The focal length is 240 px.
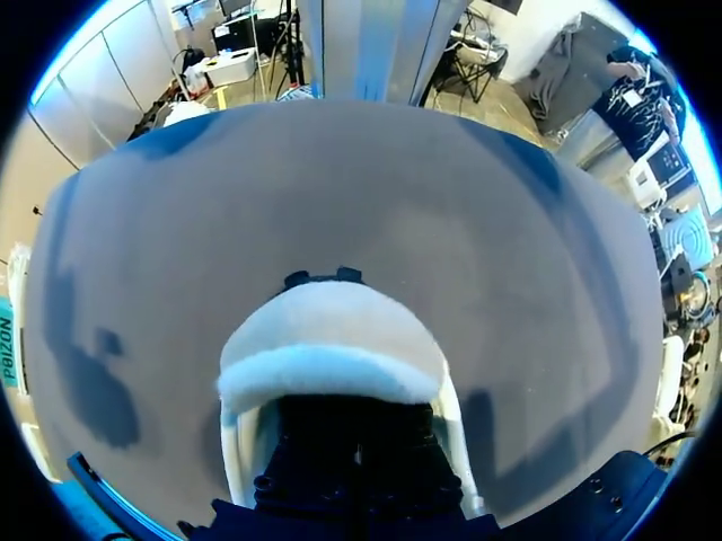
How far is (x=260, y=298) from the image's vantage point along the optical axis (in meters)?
0.152

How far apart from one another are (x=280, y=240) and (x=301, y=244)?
1.6 cm

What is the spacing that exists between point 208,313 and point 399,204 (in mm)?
166

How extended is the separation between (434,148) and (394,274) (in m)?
0.137

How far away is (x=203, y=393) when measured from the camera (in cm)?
12.9

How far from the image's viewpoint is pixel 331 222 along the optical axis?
6.67 inches

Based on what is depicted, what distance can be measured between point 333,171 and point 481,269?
0.142 m

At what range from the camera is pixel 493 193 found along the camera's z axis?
191 millimetres

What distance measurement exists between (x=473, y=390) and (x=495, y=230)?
0.436 ft

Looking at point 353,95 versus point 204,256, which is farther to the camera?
point 353,95

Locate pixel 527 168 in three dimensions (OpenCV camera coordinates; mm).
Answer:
(199, -128, 210)

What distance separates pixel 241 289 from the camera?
0.152m

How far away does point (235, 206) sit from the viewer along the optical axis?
0.168m

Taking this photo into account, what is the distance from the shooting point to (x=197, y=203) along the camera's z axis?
16.7cm

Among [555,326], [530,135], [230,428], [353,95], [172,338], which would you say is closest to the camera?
[230,428]

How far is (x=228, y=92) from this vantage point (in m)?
1.249

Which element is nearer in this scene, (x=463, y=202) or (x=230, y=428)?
(x=230, y=428)

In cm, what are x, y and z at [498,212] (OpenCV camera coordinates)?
(12.7, -5.8, 18.6)

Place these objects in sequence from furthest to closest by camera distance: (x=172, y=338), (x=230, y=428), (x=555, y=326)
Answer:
1. (x=555, y=326)
2. (x=172, y=338)
3. (x=230, y=428)

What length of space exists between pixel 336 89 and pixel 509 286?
584 mm

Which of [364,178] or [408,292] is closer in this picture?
[408,292]

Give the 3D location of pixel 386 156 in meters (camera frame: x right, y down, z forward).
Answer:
(0.024, -0.106, 0.191)

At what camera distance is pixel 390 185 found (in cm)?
18.2
